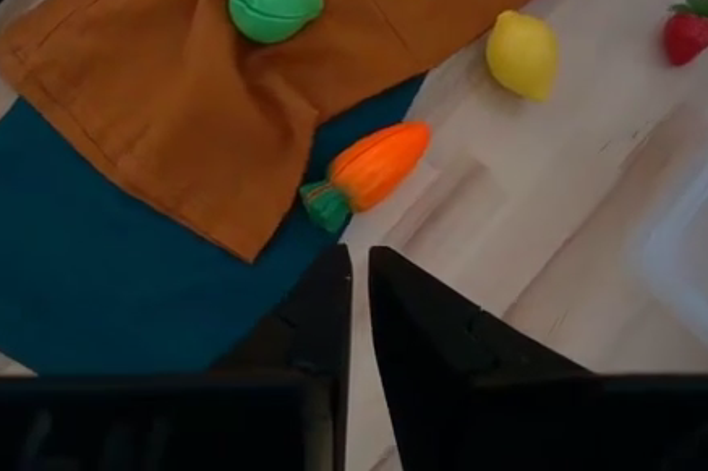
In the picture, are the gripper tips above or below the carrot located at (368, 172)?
below
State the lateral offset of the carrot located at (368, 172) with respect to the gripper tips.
right: 0.9 inches
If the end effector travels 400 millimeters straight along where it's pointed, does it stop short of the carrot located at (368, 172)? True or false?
false
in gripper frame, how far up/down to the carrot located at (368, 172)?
down: 1.8 inches
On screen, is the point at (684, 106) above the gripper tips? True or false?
true
